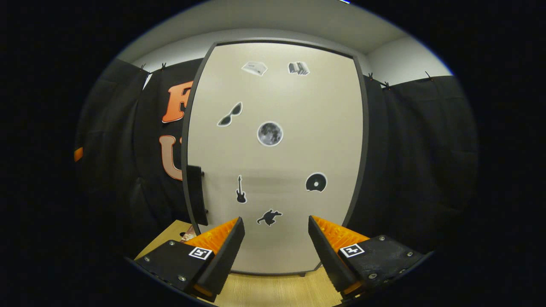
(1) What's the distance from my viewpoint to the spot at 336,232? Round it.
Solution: 0.08 metres.
